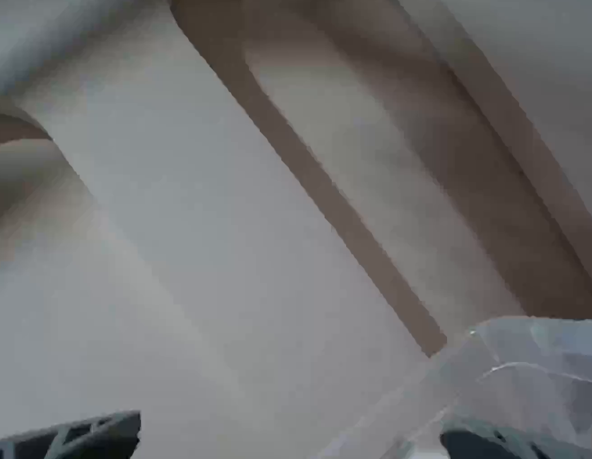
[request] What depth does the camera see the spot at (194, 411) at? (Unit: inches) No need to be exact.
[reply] 52 in
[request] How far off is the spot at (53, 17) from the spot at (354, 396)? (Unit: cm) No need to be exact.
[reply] 145 cm
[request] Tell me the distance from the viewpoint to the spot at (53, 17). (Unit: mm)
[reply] 1277 mm
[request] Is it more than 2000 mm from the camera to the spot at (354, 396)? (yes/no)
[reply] no
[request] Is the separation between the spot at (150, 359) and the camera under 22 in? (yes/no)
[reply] no
